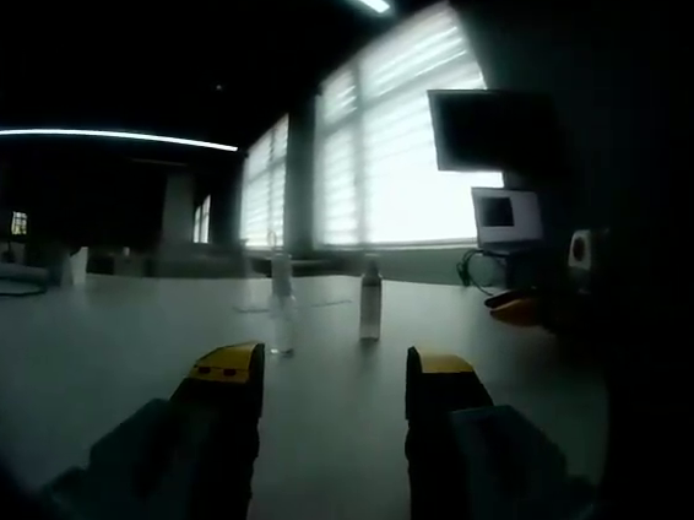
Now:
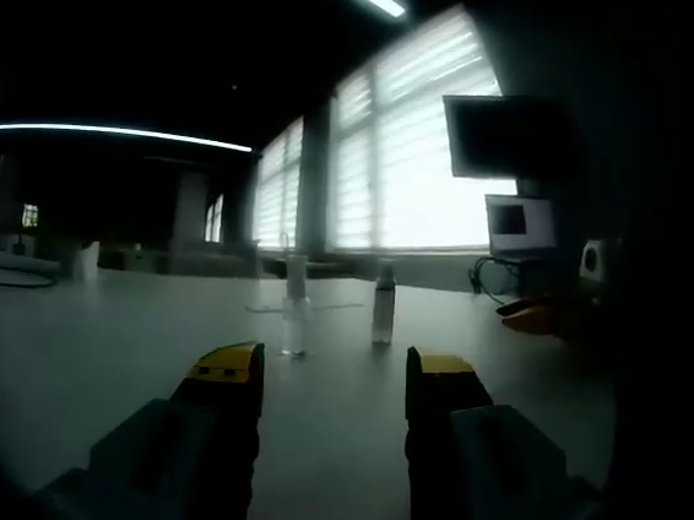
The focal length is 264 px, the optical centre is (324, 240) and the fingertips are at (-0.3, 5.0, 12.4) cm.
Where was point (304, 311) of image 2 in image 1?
[290, 309]
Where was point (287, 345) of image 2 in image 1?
[275, 343]
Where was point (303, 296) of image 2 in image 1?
[288, 294]
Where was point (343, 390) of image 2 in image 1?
[334, 388]
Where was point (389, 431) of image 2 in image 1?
[382, 429]
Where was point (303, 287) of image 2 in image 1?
[288, 285]
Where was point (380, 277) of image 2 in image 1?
[366, 273]
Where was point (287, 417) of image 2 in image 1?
[281, 416]
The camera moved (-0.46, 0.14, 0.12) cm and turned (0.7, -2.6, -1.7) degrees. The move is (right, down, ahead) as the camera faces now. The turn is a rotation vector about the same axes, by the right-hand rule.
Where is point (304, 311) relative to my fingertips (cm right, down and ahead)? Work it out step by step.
Match in image 1: (290, 309)
Lens distortion: small
Without the rotation = (290, 309) rotated by (-0.7, 2.6, 1.7) degrees = (300, 311)
Shift in x = 300 - 304 = -4 px, too small to triangulate
Estimated depth: about 30.1 cm
Right of the camera: about -2.4 cm
Down from the camera: about 8.3 cm
Offset = (right, down, depth) - fingertips = (-2.4, 8.3, 30.1) - (-0.3, 5.0, 12.4) = (-2.1, 3.3, 17.7) cm
Would closing now pinch that exact spot? no
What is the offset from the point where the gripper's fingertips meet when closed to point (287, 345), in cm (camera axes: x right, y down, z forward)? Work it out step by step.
Match in image 1: (275, 343)
Lens distortion: small
Without the rotation = (275, 343) rotated by (-0.7, 2.6, 1.7) degrees = (284, 345)
Shift in x = 284 - 287 = -3 px, too small to triangulate
Estimated depth: about 29.9 cm
Right of the camera: about -4.5 cm
Down from the camera: about 12.7 cm
Offset = (right, down, depth) - fingertips = (-4.5, 12.7, 29.9) - (-0.3, 5.0, 12.4) = (-4.2, 7.7, 17.5) cm
Would closing now pinch that exact spot? no
